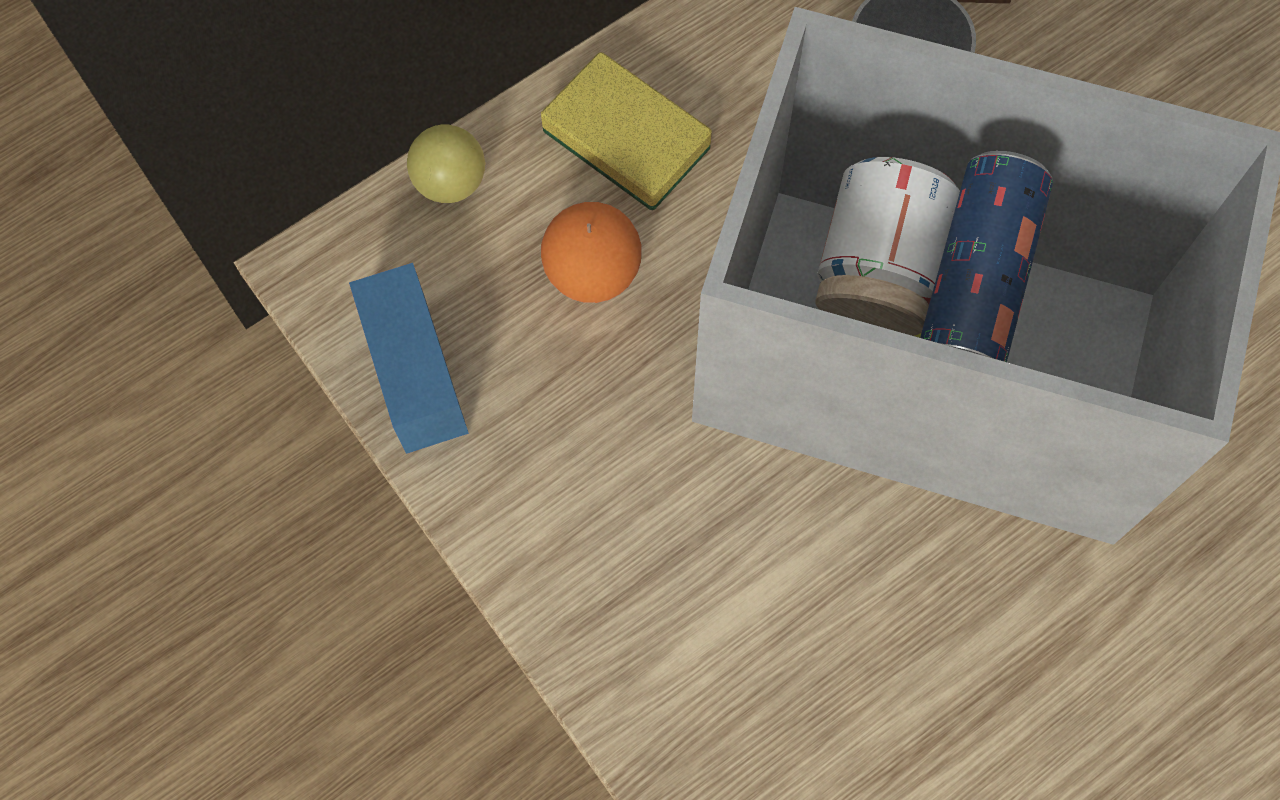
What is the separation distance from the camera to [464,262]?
110.9cm

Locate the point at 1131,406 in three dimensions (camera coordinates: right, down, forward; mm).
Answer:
(270, 4, 833)

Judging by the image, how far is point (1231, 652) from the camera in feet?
3.300

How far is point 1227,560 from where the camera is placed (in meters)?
1.027

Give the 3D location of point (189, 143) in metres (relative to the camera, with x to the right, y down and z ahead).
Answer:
(-0.438, -0.249, 1.472)

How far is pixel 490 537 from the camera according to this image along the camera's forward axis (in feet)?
3.404

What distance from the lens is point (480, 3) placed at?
159.3cm

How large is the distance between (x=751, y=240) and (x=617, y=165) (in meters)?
0.163

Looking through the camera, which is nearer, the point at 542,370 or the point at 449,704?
the point at 542,370

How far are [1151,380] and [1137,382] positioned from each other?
0.043 meters

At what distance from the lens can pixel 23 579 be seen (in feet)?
5.668

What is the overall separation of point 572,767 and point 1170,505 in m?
0.819

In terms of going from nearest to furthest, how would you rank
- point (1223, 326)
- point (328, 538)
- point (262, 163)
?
point (1223, 326), point (262, 163), point (328, 538)

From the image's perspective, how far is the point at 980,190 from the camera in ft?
2.995

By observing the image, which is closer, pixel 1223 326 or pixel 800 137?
pixel 1223 326

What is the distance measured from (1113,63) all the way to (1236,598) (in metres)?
0.419

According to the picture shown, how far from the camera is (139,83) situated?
135.7cm
